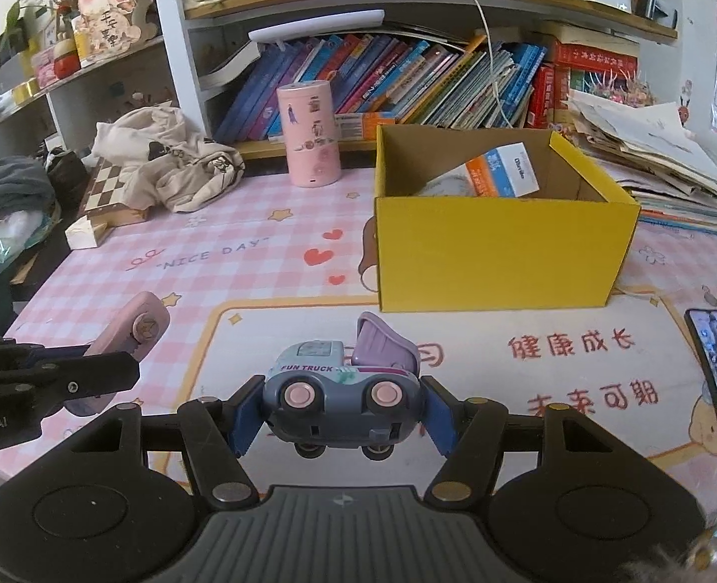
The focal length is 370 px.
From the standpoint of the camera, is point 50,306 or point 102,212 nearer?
point 50,306

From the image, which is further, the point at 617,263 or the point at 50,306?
the point at 50,306

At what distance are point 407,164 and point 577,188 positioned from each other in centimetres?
21.7

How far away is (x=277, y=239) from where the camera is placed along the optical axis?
18.30 inches

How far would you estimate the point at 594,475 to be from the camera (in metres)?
0.054

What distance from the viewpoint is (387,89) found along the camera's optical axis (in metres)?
0.611

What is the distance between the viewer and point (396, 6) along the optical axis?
56.7 centimetres

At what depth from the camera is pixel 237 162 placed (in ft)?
2.009

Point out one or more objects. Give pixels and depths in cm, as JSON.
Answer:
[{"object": "pink gadget", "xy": [126, 340], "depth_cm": 15.5}, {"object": "blue-grey toy truck", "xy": [341, 390], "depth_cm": 11.6}, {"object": "orange-and-white carton", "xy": [504, 169], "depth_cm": 32.9}, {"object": "pink cylinder", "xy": [309, 134], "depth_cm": 51.9}, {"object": "open yellow box", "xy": [499, 247], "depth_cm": 29.3}, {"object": "chessboard", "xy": [104, 194], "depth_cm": 53.2}]

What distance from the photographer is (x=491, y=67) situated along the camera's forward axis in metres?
0.562

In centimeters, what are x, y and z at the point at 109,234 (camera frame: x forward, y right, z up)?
(53.8, -42.9, 10.0)

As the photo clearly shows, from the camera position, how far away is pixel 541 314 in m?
0.331

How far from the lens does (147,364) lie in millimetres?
316

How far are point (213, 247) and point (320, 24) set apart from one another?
375 millimetres

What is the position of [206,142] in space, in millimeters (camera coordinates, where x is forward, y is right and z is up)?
(579, -263, 261)

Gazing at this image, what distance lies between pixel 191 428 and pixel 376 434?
0.062m

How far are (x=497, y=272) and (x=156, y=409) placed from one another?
31.9cm
